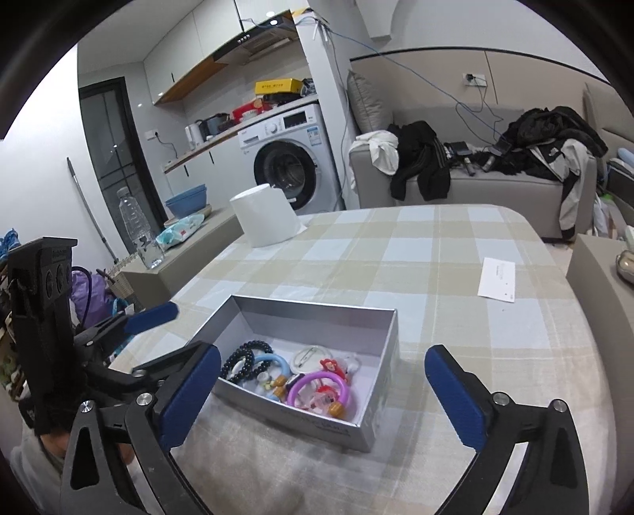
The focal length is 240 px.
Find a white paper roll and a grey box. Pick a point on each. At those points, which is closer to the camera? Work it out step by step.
White paper roll: pixel (267, 218), depth ≈ 50.0 cm
Grey box: pixel (291, 326), depth ≈ 24.4 cm
Comparison: 24.4 < 50.0
Answer: grey box
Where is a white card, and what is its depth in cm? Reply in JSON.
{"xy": [496, 279], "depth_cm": 25.6}
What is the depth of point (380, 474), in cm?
12.9
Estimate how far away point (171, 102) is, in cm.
175.7
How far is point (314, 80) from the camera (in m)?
1.053
